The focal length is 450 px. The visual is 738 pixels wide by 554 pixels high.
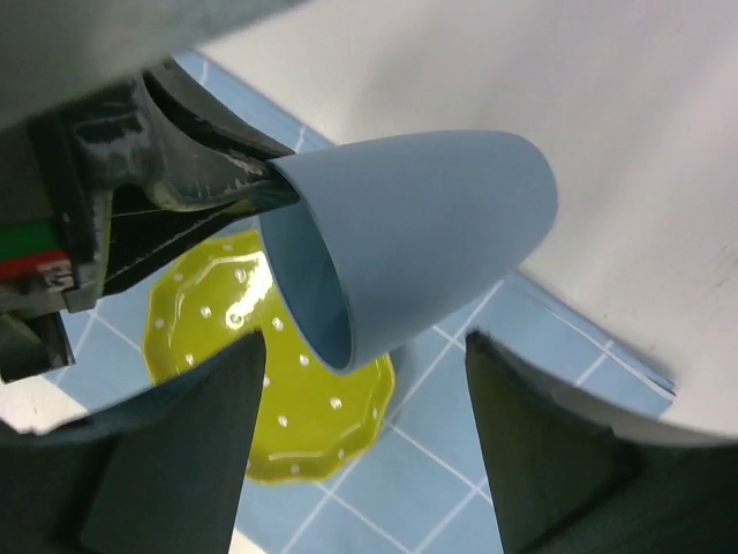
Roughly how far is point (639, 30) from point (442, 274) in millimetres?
216

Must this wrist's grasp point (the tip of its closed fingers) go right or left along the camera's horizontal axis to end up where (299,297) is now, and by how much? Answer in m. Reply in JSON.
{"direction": "left", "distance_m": 0.027}

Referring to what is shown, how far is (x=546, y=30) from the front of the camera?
0.261 meters

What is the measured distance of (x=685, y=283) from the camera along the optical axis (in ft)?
0.904

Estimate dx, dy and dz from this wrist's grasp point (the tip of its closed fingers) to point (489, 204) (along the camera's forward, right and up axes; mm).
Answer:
(7, 44, 42)

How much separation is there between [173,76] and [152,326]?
273 mm

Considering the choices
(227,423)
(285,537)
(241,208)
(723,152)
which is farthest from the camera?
(285,537)

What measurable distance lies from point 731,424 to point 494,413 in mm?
282

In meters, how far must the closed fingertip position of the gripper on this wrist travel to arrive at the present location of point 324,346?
0.031

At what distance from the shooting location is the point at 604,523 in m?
0.062

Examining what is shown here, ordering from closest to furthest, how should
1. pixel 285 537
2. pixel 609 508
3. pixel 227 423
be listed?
pixel 609 508 < pixel 227 423 < pixel 285 537

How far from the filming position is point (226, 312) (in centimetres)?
33.6

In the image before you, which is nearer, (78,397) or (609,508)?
(609,508)

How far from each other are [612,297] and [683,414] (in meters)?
0.093

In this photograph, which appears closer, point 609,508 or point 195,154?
point 609,508

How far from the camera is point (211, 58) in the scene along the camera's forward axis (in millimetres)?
305

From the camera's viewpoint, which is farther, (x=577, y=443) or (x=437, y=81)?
(x=437, y=81)

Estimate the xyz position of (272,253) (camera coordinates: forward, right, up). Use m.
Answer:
(0.181, -0.039, 0.010)

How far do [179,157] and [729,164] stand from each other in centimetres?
30.0

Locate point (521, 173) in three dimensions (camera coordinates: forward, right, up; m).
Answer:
(0.168, 0.057, 0.039)

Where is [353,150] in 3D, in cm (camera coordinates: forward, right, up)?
(15.0, -0.5, 4.3)

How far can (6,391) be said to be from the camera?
41.2 cm

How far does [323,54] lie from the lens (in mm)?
289

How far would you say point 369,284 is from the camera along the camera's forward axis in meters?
0.130

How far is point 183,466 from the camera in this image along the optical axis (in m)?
0.077

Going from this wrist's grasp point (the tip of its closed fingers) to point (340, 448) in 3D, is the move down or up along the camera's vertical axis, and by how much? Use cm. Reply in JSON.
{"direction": "down", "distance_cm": 10.9}

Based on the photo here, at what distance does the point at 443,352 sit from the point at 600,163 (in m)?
0.157
